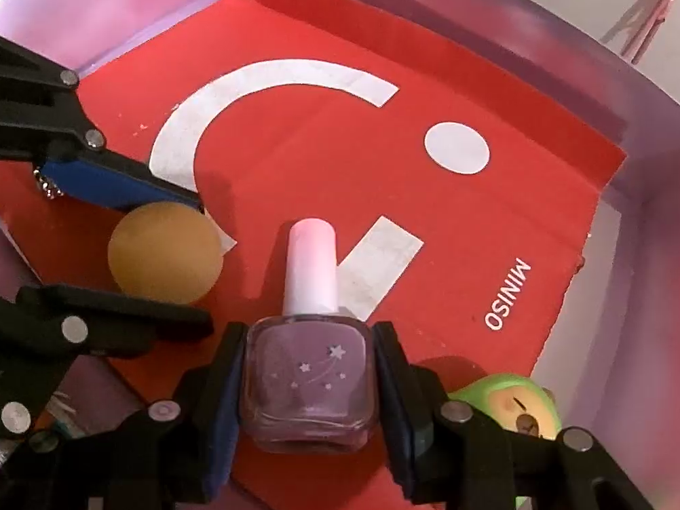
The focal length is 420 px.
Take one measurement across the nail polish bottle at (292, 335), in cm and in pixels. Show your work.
Physical size: about 3.4 cm
Edge pixels: (248, 335), (371, 335)
Size in the image = 371 - 248 = 123 px
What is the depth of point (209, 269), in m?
0.13
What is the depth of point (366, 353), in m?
0.10
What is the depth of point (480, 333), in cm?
14.0
